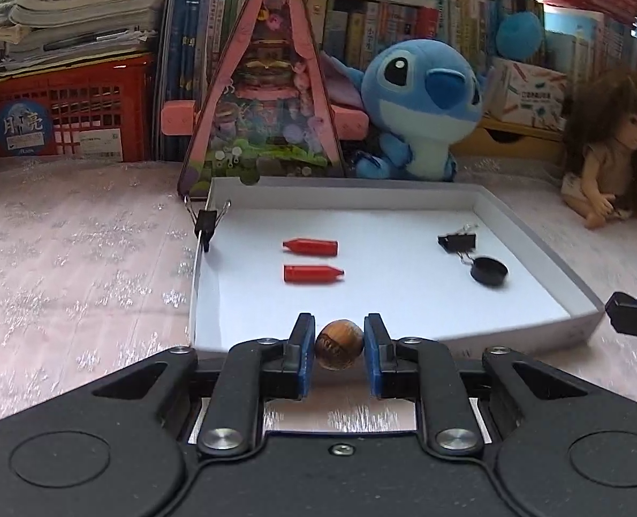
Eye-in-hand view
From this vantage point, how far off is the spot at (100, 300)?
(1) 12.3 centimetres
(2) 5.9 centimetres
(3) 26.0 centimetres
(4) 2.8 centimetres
(3)
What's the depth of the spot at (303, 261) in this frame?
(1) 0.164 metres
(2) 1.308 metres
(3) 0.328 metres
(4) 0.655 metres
(3)
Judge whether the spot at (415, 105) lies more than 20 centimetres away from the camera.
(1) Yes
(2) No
(1)
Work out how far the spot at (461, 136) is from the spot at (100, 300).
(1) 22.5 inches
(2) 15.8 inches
(2)
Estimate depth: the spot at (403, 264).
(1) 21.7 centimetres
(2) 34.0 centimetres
(2)
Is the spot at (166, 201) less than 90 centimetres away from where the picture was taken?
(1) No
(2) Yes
(2)
